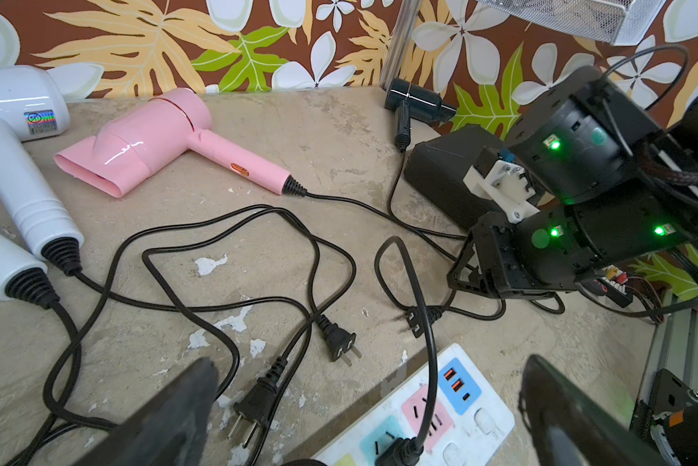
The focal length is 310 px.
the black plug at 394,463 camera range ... 21.0 cm
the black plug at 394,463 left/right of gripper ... Right
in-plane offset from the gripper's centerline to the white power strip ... Right by 8.3 cm; down by 18.4 cm
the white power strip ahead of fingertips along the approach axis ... 8.8 cm
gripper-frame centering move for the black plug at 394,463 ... Right by 1.6 cm; down by 15.6 cm
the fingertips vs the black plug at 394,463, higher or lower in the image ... Higher
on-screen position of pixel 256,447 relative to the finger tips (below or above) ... Below
